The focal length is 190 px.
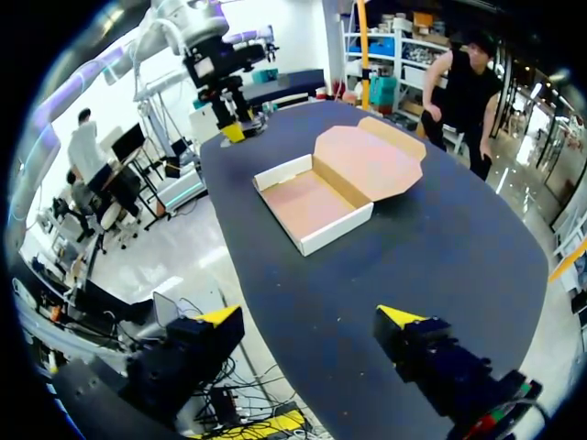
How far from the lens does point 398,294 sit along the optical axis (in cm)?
25.4

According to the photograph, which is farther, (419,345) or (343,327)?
(343,327)

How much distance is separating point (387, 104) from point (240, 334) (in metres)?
3.179

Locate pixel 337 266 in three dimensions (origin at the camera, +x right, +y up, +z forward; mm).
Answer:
(47, -48, 294)

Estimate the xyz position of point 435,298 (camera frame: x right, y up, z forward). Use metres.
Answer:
(0.201, -0.099, 0.240)

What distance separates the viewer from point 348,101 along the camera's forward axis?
265.0 centimetres

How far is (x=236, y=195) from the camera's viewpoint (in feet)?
1.383

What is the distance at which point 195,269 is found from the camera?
1.181 meters

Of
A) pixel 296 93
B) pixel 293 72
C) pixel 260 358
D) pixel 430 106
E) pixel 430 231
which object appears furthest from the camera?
pixel 296 93

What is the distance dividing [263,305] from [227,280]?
0.972 metres

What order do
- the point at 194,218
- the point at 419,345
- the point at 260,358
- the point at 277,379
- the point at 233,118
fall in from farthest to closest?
the point at 194,218, the point at 260,358, the point at 277,379, the point at 233,118, the point at 419,345

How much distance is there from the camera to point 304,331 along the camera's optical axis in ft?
0.791

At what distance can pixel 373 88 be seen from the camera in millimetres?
2036

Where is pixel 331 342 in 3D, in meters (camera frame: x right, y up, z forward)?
(0.033, -0.144, 0.228)

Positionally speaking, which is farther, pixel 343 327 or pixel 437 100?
pixel 437 100

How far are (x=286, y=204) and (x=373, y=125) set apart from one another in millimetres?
277

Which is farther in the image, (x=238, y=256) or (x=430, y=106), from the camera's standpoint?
(x=430, y=106)

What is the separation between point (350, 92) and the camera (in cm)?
272.2

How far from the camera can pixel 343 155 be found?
0.375 m

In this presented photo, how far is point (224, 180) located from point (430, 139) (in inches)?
54.89

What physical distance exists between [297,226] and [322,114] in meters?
0.607

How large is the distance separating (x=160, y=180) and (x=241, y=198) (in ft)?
8.802

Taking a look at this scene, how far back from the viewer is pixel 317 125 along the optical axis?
0.617m
